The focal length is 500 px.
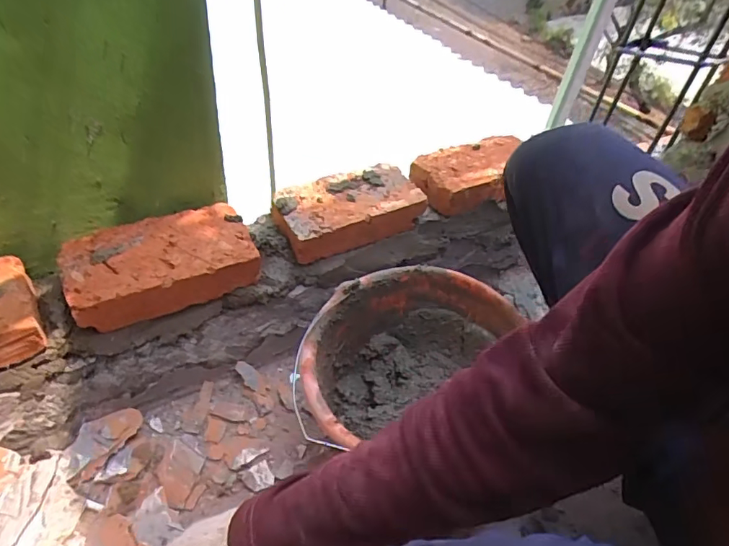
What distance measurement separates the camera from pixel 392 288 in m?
0.583

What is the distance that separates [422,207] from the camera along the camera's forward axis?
0.668 m

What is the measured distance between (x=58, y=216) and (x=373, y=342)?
0.375 m

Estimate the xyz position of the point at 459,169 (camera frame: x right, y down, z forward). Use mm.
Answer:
(136, -147, 714)

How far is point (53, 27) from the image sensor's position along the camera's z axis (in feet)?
1.393

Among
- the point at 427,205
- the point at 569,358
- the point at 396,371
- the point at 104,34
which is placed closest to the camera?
the point at 569,358

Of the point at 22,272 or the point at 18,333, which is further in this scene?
the point at 22,272

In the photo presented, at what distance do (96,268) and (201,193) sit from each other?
15.3cm

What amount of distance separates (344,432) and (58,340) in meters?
0.311

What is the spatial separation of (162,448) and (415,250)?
399mm

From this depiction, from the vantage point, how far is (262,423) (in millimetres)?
594

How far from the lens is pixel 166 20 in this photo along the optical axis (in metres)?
0.465

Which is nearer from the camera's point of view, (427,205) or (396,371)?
(396,371)

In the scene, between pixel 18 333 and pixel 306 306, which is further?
pixel 306 306

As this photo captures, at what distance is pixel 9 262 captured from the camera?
0.509 meters

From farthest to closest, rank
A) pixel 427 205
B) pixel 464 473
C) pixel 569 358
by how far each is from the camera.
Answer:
1. pixel 427 205
2. pixel 464 473
3. pixel 569 358

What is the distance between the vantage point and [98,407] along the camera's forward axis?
0.545 meters

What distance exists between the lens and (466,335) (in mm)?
600

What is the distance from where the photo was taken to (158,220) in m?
0.567

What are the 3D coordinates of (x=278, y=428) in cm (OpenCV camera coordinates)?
(-10.2, 18.5, 59.4)

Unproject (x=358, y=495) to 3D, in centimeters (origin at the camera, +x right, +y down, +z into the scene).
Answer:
(-0.4, 14.2, 32.0)

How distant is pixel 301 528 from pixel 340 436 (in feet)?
0.394

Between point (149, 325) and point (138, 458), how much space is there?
0.144 metres
